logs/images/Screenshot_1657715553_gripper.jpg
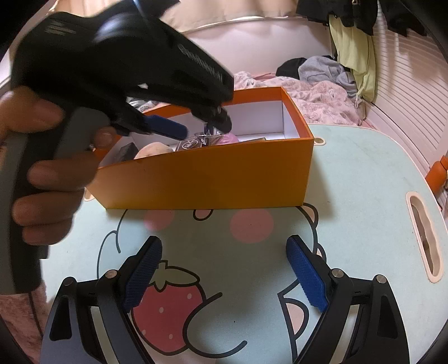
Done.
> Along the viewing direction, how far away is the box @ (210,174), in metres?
0.121 meters
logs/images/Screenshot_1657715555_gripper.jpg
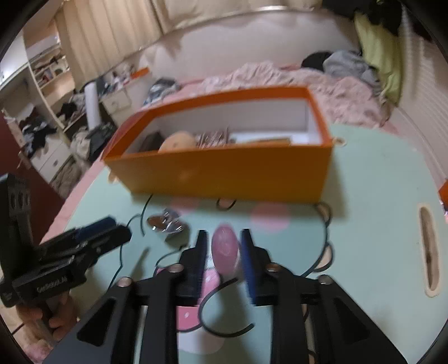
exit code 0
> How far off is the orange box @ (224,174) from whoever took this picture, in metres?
0.142 meters
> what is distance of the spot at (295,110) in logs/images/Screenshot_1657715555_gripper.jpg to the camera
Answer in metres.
0.183 meters
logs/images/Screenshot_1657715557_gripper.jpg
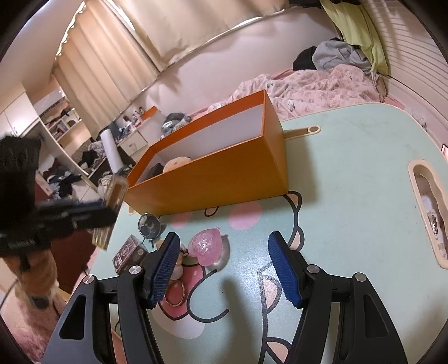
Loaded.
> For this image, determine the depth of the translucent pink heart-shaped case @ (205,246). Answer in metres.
0.148 meters
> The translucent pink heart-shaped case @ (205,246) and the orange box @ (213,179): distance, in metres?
0.062 meters
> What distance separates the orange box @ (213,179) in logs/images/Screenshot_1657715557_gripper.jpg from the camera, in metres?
0.160 meters
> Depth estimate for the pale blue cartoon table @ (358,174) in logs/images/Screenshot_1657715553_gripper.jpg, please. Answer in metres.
0.143 meters
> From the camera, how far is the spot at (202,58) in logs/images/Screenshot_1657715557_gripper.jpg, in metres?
1.124 meters
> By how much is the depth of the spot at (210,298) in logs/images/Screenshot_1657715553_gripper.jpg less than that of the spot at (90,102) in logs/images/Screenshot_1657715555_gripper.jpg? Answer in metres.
1.077 meters
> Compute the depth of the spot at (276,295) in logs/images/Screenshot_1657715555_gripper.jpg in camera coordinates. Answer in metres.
0.061 meters
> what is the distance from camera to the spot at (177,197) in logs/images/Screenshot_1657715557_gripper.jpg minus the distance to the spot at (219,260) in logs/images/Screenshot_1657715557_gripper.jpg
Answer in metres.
0.051 meters
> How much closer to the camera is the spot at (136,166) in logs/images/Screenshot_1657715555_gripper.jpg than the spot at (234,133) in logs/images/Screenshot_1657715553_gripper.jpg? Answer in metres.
0.059 meters
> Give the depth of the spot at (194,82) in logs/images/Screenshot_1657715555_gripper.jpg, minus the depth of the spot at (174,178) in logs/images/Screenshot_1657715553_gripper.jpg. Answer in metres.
1.205 meters
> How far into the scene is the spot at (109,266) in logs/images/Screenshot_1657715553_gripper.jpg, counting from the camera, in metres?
0.136 meters
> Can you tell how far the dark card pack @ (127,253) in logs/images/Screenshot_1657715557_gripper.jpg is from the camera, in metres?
0.195 meters
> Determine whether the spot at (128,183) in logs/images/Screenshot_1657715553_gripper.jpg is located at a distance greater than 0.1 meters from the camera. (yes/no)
Yes
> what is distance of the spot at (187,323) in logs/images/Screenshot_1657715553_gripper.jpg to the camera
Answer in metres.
0.093 meters
